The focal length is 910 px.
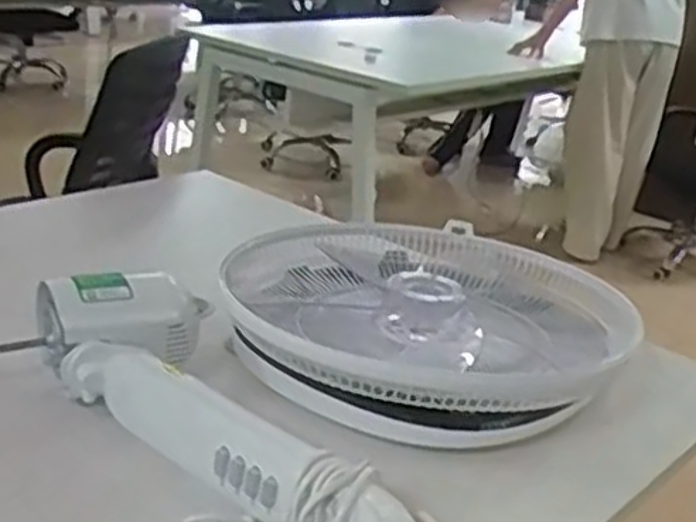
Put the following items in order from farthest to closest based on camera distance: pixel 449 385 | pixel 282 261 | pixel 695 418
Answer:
pixel 282 261, pixel 695 418, pixel 449 385

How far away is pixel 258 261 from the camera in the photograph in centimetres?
107.2

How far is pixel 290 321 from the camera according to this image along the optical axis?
98.1 cm

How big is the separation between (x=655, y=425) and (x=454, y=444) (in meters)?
0.229

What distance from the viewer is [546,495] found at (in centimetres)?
82.9

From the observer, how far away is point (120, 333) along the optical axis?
0.875 m

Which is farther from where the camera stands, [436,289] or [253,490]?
[436,289]

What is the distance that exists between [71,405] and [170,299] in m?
0.142

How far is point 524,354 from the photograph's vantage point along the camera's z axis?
930 mm

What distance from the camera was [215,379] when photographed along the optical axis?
988mm

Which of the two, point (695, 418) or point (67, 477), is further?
point (695, 418)

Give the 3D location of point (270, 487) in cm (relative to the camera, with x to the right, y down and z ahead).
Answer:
(-6.0, 17.8, 70.4)

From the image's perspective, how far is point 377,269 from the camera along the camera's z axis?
122.2 centimetres

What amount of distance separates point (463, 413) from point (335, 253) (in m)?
0.412

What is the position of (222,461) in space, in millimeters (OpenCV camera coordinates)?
(-102, 163, 732)

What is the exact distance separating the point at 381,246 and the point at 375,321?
22.4cm

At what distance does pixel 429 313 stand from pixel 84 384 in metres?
0.376

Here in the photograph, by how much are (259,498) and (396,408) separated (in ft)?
0.602

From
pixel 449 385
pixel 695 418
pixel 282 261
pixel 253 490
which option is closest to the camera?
pixel 253 490

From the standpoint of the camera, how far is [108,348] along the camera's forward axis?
2.755 ft

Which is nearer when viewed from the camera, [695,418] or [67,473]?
[67,473]

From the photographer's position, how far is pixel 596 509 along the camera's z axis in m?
0.810

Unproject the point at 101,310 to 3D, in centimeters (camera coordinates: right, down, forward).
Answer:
(-24.0, 4.9, 88.5)
